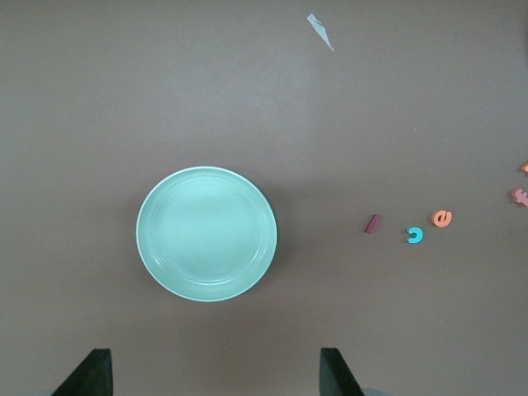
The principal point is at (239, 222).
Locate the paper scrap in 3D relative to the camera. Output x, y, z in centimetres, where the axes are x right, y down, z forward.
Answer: (10.1, -26.1, 45.9)
